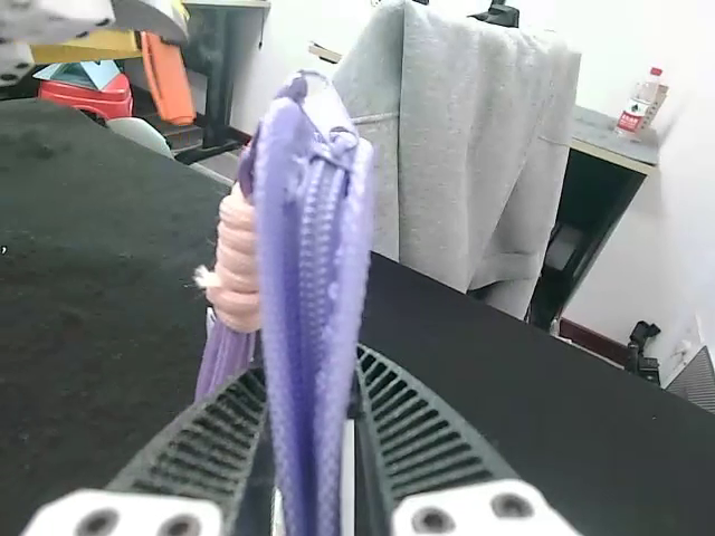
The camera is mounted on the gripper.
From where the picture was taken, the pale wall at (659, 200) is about 1.32 metres away.
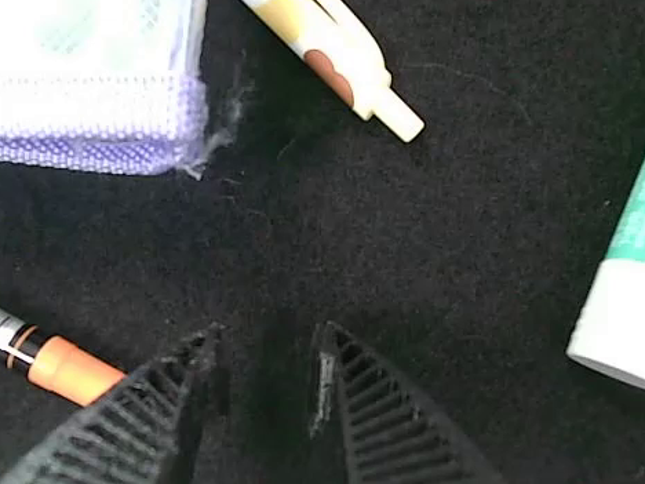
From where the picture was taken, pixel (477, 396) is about 0.14 metres away.
